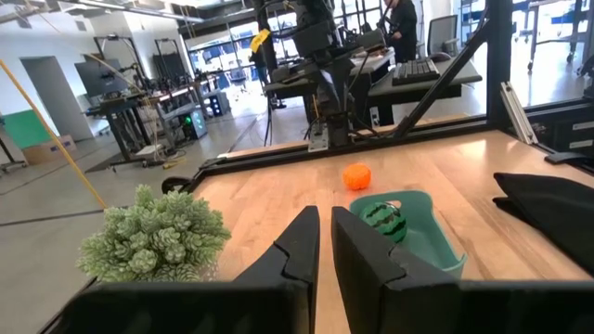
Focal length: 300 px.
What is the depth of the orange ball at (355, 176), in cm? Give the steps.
True span ≈ 4.9 cm
Opposite edges: (342, 176), (370, 176)
Span in the image = 370 − 342 = 28 px
Distance from the camera = focal length × true span / span in the image = 300 × 4.9 / 28 = 52.5 cm
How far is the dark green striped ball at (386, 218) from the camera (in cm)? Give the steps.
True span ≈ 5.3 cm
Opposite edges: (367, 206), (406, 232)
Span in the image = √((406 − 367)² + (232 − 206)²) = 47 px
Distance from the camera = focal length × true span / span in the image = 300 × 5.3 / 47 = 33.8 cm
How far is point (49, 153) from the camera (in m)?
4.947
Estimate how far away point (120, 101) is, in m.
3.638
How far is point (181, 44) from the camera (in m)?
4.640
